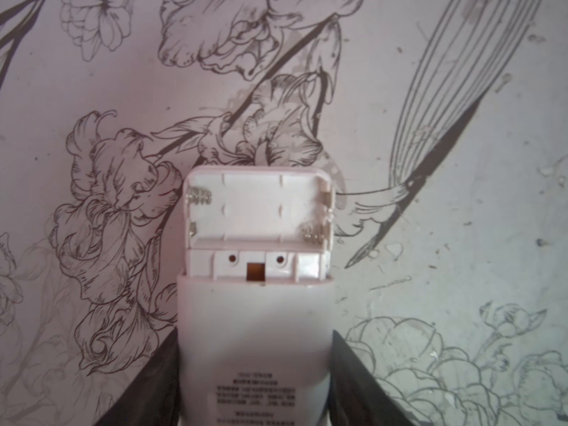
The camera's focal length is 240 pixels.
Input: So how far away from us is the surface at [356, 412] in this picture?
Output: 0.069 m
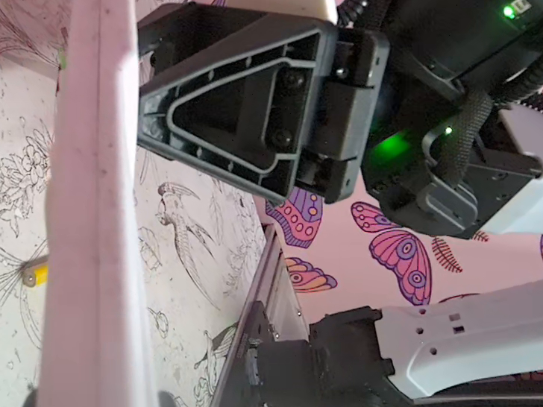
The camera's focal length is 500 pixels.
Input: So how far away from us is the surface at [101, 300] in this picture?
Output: 0.070 m
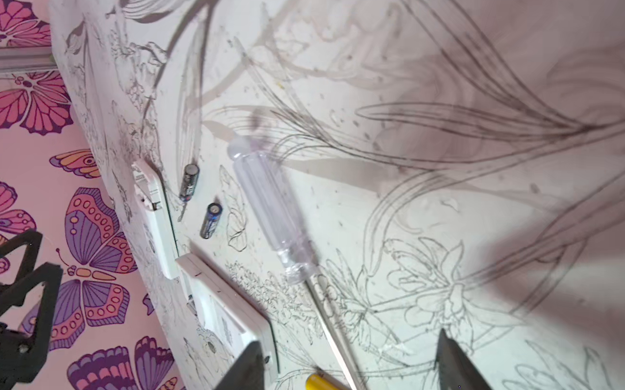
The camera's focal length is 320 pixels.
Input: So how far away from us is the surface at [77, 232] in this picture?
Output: 0.701 m
